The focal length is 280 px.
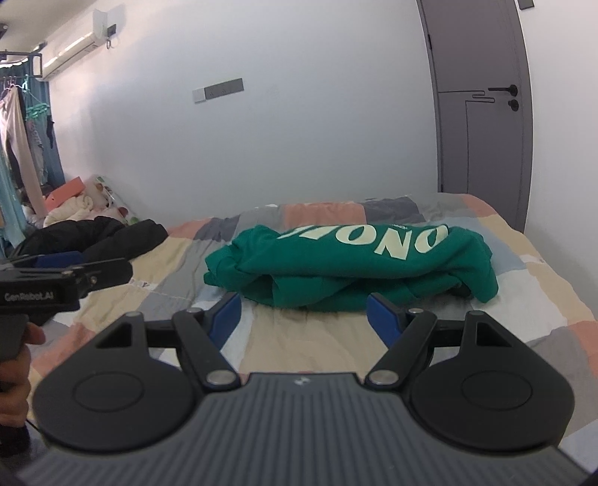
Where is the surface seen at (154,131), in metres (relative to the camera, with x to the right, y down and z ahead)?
(-1.057, -0.725, 1.654)

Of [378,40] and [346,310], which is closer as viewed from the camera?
[346,310]

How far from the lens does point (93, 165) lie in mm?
1716

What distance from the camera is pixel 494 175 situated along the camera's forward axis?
112.3 centimetres

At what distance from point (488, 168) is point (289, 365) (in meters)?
1.353

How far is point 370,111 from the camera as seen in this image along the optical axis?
165.4cm

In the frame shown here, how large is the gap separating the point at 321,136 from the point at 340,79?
40.5 cm

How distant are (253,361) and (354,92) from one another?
1.687 meters

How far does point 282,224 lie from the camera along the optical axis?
706mm

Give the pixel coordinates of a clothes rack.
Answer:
(39, 65)

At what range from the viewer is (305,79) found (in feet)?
5.148

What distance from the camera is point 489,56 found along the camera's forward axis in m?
0.886

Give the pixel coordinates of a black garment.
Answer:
(93,236)

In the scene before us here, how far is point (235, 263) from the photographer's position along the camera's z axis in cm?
52.0

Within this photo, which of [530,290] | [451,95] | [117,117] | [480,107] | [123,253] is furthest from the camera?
[117,117]

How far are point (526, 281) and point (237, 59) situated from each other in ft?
6.050

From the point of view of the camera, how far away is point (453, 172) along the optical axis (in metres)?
1.552

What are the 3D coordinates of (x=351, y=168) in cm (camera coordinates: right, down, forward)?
(31.2, -44.1, 180.2)

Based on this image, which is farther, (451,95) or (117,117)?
(117,117)
